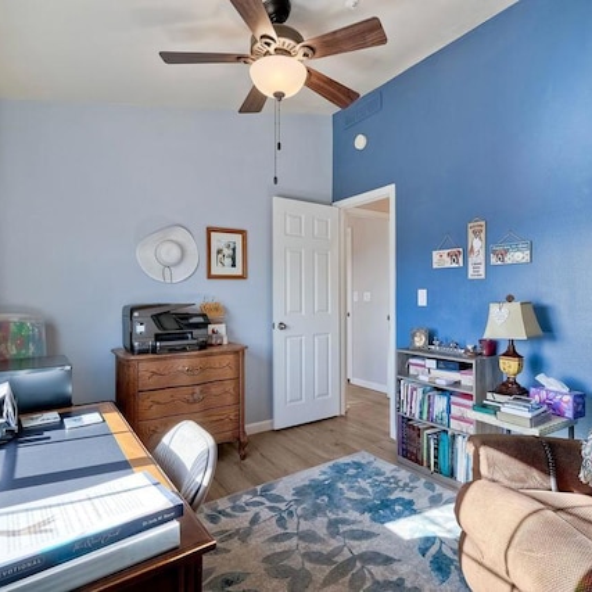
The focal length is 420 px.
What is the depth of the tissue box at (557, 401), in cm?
217.0
